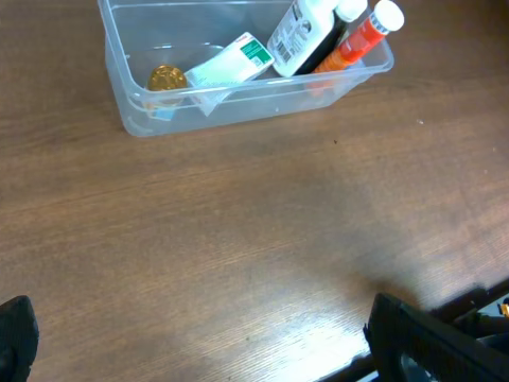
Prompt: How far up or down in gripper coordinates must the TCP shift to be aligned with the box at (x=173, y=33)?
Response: Up by 6.2 cm.

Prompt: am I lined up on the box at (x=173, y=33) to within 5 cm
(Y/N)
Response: N.

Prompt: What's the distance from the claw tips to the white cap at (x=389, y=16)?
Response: 38.5 cm.

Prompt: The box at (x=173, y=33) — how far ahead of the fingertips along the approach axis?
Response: 37.7 cm.

